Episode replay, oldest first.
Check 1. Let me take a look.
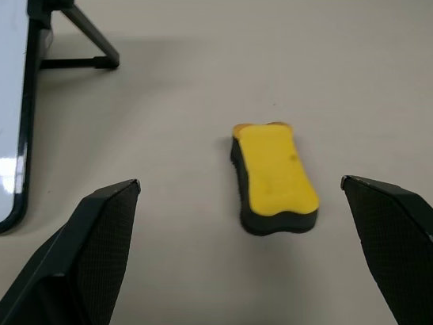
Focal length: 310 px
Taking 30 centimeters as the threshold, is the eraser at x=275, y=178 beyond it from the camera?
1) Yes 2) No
2
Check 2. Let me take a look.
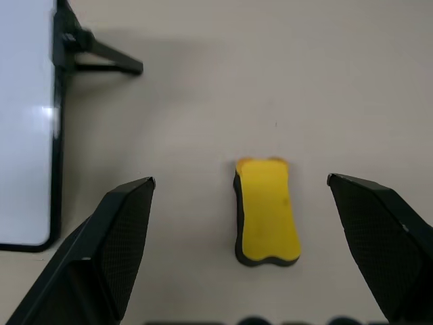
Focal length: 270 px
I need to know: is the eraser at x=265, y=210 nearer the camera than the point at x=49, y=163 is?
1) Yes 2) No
2
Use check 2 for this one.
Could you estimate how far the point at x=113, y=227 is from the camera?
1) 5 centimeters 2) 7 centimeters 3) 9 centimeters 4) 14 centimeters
2
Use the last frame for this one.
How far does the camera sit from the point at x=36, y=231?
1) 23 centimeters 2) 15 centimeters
2
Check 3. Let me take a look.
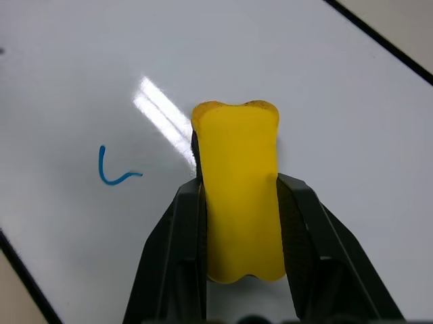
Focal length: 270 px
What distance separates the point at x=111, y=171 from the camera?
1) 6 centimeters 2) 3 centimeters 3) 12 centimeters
3
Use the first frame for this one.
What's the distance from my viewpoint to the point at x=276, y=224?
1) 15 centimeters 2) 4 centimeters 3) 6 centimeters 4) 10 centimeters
1
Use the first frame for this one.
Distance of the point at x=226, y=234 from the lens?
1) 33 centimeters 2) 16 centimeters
2
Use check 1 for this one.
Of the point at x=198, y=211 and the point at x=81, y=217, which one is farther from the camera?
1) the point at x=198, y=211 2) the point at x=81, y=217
1
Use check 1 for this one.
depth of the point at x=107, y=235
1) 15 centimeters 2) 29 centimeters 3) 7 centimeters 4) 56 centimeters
3
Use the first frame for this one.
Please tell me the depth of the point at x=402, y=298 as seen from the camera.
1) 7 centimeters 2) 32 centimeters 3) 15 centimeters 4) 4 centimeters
1
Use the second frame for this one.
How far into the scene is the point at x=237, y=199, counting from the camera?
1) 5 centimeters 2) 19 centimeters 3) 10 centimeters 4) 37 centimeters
2
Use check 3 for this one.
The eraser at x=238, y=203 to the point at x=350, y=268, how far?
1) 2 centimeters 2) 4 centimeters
2
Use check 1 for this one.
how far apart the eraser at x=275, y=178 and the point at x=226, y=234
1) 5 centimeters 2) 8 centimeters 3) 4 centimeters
3
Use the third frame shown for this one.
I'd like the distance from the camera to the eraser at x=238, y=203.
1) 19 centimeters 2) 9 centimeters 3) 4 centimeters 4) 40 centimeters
2
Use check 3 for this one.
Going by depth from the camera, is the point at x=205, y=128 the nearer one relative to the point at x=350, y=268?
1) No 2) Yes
1
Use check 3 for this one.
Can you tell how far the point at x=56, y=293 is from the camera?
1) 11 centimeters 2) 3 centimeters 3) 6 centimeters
1
